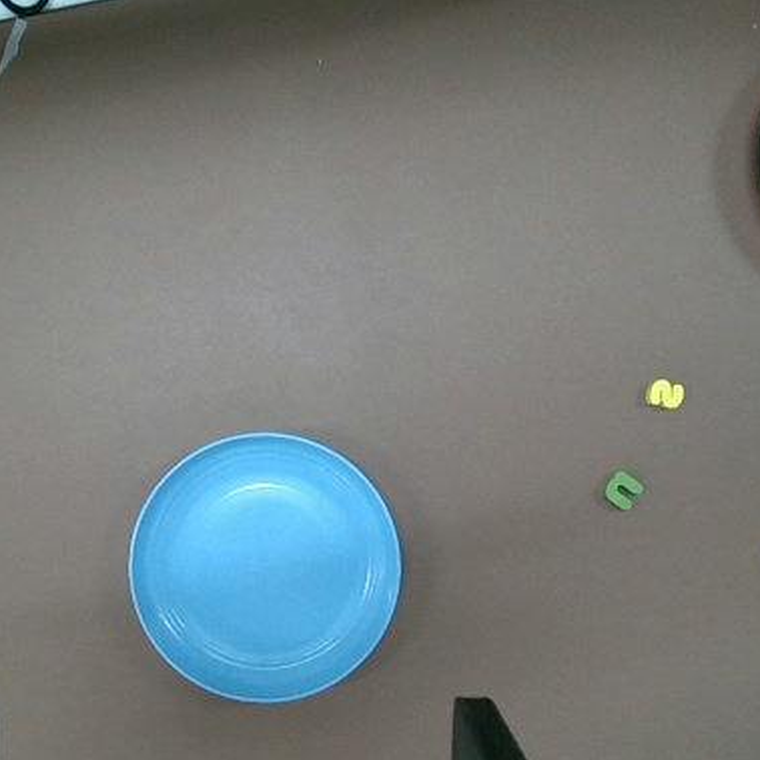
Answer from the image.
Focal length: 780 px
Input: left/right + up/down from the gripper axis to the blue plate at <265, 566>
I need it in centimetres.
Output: Right 0.3 cm / down 8.2 cm.
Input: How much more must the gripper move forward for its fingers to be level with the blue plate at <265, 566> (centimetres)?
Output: Roughly 41.2 cm.
